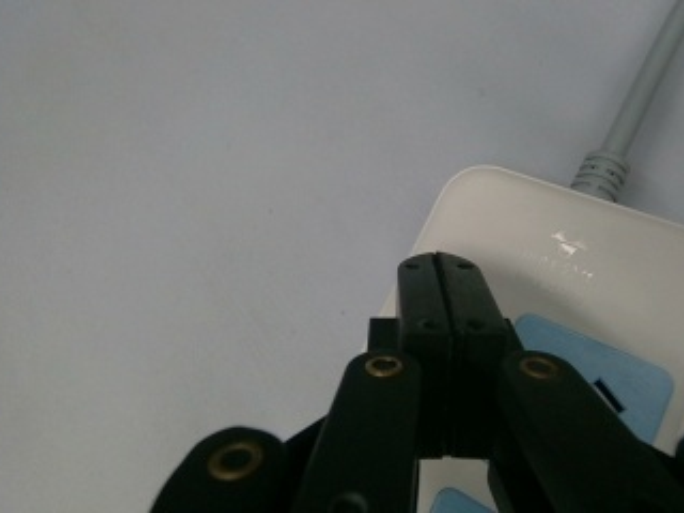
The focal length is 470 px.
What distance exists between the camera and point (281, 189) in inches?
6.95

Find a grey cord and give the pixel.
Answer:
(635, 105)

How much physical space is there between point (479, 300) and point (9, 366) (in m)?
0.202

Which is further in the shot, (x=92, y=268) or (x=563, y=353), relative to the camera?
(x=92, y=268)

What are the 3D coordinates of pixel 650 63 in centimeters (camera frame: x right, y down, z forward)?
(9.6, -6.0, 13.4)

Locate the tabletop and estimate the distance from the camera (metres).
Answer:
(148, 161), 0.207 metres

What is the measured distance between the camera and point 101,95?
23.3 centimetres

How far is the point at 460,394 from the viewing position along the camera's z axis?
74mm

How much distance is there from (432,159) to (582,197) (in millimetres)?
59

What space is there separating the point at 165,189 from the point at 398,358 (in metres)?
0.156

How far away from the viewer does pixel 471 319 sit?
75 millimetres

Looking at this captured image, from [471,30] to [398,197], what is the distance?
70 mm

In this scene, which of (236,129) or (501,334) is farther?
(236,129)

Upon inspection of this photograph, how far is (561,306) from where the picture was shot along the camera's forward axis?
4.01 inches

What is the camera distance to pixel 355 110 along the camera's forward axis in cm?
17.4

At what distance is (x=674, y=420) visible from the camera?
88mm

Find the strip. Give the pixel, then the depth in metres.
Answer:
(595, 266), 0.102 metres

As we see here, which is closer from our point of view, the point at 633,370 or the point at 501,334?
the point at 501,334

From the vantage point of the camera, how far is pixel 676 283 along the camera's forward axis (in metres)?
0.095

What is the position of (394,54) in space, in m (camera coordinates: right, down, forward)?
(0.020, -0.077, 0.176)
